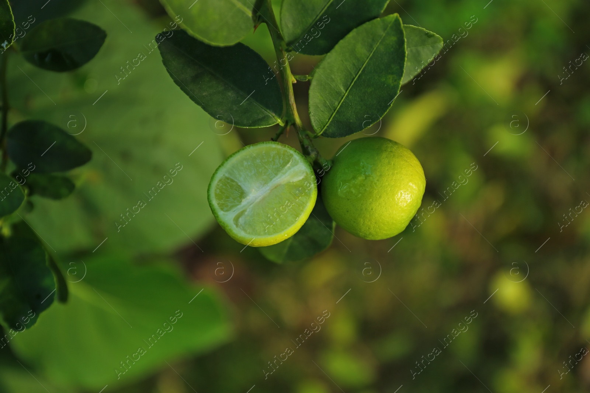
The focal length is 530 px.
(1) The halved lime at (262, 194) — how wide is it in reality?
Solution: ~4.1 centimeters
(2) Give the true size of the dark green leaf at (358, 78) along its longest axis.
Solution: ~5.2 centimeters
(3) I'd like to know the width of the dark green leaf at (358, 78).
Solution: ~2.9 centimeters
(4) need width of the whole green lime at (373, 188)
Solution: ~3.9 centimeters
(5) What's the depth of the dark green leaf at (358, 78) in this frame?
Solution: ~19.7 centimeters
